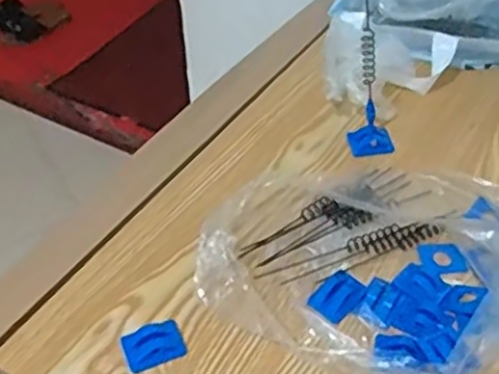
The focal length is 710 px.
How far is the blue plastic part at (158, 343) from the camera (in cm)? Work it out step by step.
Edge pixels: (123, 355), (182, 334)
Real size ≈ 4.9 cm
Size in pixels = sqrt((182 - 123)^2 + (355 - 334)^2) = 63 px
Depth = focal length * real size / size in pixels = 710 * 4.9 / 63 = 55.2 cm
